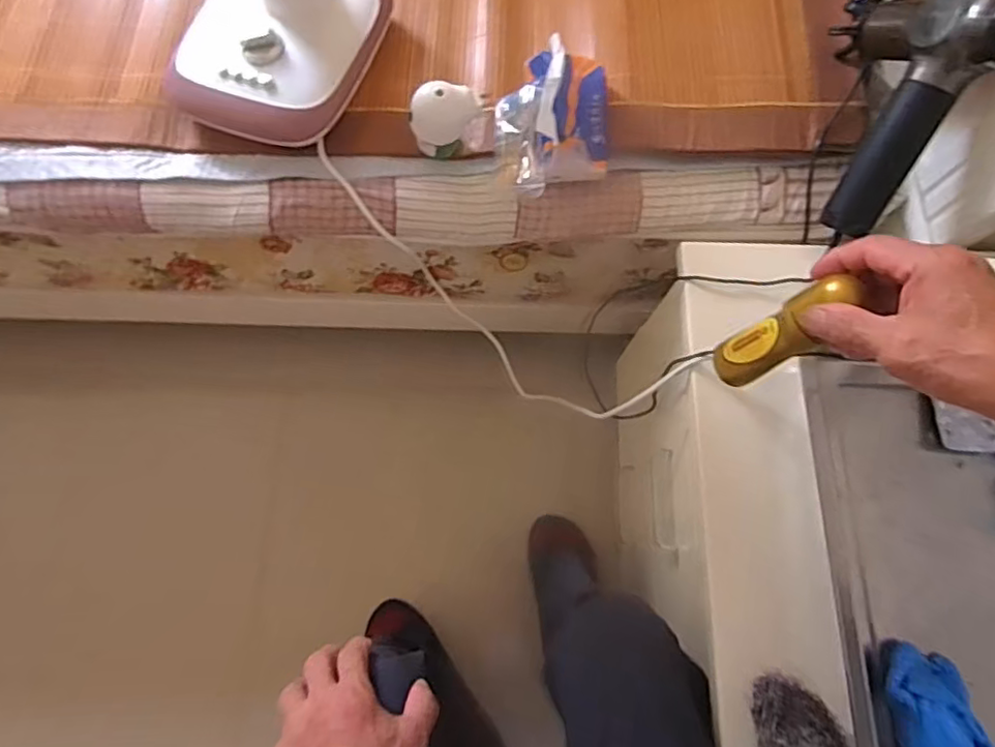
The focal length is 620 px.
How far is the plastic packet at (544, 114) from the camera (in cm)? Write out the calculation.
Opposite edges: (552, 35), (550, 184)
Real span ≈ 15.8 cm
Span in pixels = sqrt((552 - 550)^2 + (184 - 35)^2) = 149 px
Depth = focal length * real span / span in pixels = 620 * 15.8 / 149 = 65.7 cm
